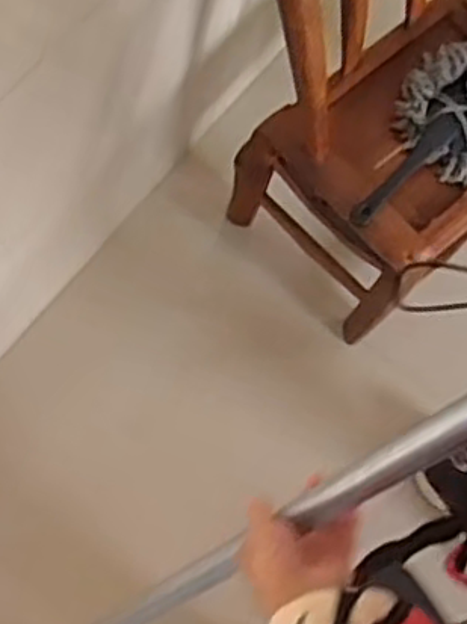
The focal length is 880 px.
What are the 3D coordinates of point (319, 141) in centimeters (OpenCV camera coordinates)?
(11.0, -22.1, 114.6)

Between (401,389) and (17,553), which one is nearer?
(17,553)

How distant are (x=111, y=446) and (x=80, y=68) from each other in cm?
60.0

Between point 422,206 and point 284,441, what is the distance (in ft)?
1.554

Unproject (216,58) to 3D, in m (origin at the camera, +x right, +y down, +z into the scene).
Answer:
(-0.028, -0.412, 1.422)

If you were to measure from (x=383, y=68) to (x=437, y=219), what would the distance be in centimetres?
24.6

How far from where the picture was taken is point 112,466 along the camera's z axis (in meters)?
1.374

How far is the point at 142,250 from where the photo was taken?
1.506 m

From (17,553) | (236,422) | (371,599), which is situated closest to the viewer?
(371,599)

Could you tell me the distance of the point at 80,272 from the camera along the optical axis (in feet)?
4.793

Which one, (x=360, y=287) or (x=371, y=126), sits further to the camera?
(x=360, y=287)

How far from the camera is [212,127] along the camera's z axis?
1.498 meters

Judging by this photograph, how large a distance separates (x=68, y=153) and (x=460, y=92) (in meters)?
0.603

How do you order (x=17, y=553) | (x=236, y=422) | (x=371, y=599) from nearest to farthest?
(x=371, y=599), (x=17, y=553), (x=236, y=422)

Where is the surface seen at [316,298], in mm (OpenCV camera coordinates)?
(143, -24, 1545)

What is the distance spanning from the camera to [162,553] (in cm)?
132.6

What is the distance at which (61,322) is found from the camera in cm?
143.5

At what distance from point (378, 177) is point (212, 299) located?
42.4cm

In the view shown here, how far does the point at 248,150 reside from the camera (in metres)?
1.247

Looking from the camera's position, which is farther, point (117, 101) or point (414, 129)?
point (117, 101)

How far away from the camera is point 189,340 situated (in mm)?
1491

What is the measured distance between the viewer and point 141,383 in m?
1.449

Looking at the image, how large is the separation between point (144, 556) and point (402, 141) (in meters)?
0.708
